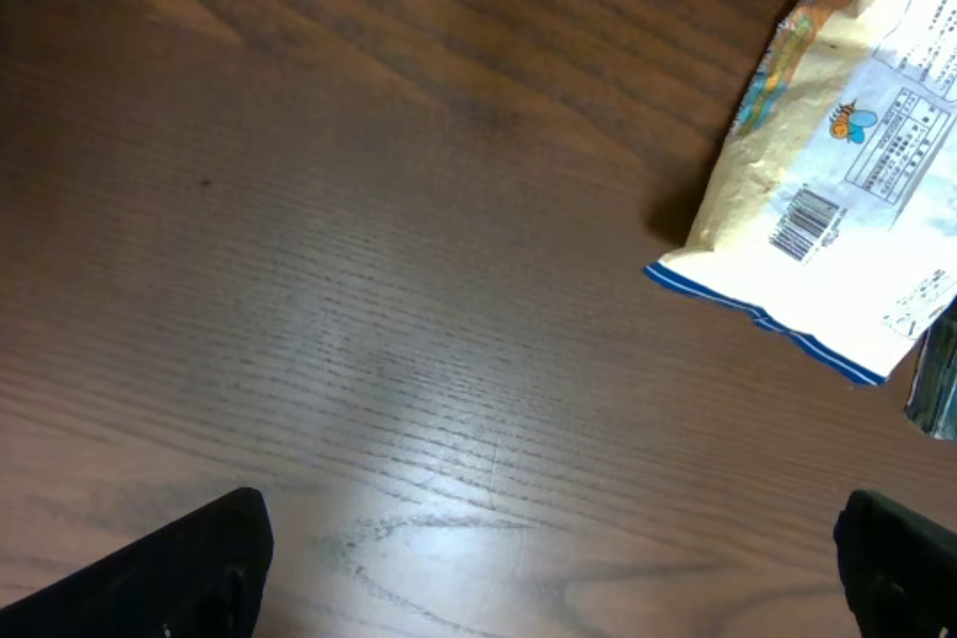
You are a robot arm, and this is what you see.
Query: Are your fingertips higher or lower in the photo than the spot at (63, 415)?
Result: lower
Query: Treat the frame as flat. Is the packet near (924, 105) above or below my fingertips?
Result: above
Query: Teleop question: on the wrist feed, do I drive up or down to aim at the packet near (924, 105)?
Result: up
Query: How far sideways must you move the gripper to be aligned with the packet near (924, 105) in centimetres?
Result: right by 14
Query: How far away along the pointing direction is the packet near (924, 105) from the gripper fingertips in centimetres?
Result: 15
